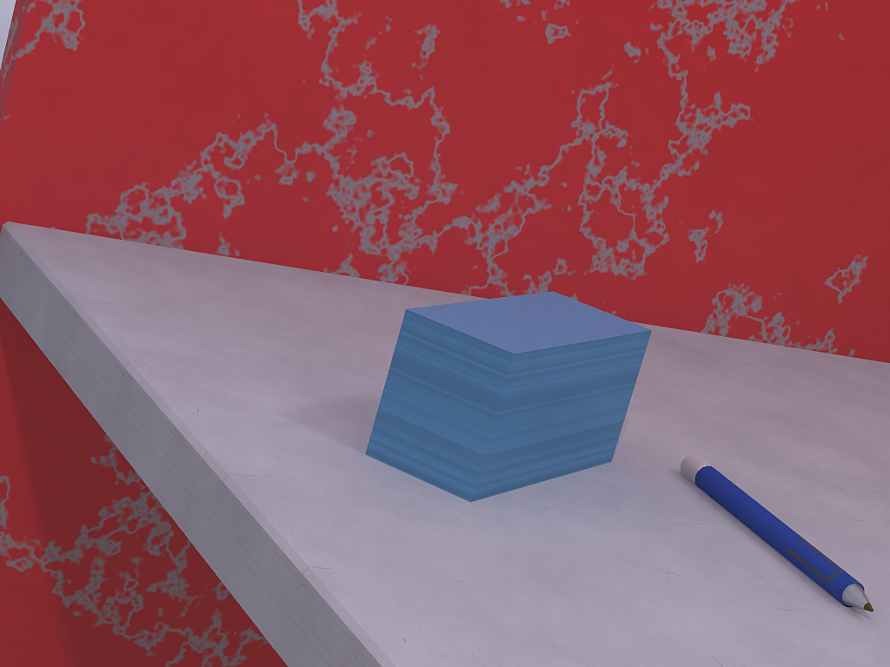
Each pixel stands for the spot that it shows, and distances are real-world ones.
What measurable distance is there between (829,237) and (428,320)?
438 millimetres

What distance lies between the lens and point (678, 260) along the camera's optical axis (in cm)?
107.5

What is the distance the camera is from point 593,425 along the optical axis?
2.588 feet

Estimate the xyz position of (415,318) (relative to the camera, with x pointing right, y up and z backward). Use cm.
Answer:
(-1.0, 0.5, -72.7)

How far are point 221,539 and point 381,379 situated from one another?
17.8 centimetres

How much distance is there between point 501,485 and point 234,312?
0.608 feet

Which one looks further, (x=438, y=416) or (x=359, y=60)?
(x=359, y=60)

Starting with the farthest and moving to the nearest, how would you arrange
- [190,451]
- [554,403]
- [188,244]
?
1. [188,244]
2. [554,403]
3. [190,451]

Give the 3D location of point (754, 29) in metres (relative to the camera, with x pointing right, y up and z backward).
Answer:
(0.151, 0.148, -1.049)

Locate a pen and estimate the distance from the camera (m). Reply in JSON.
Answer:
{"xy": [776, 533], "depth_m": 0.760}

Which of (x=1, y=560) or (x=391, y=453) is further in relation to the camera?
(x=1, y=560)

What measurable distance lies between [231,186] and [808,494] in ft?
0.959

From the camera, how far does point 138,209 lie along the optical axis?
945 millimetres

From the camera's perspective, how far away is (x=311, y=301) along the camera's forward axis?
93.2 cm

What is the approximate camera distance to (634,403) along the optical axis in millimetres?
915

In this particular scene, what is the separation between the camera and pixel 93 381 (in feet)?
2.610

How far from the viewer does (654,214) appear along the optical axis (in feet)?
3.476

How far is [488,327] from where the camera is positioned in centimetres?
73.5
